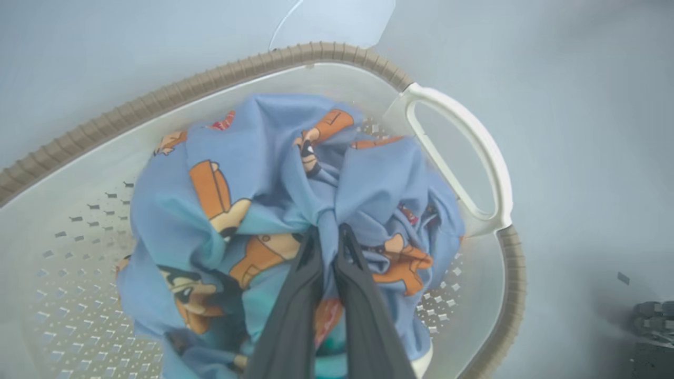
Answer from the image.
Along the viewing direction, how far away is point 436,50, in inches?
14.0 inches.

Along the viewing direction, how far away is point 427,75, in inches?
13.4 inches.

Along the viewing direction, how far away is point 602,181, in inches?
13.1 inches.

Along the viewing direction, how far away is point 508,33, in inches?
14.9 inches.

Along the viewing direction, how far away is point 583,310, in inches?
11.4 inches.

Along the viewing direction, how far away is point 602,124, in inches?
14.1 inches.

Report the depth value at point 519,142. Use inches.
13.1 inches.

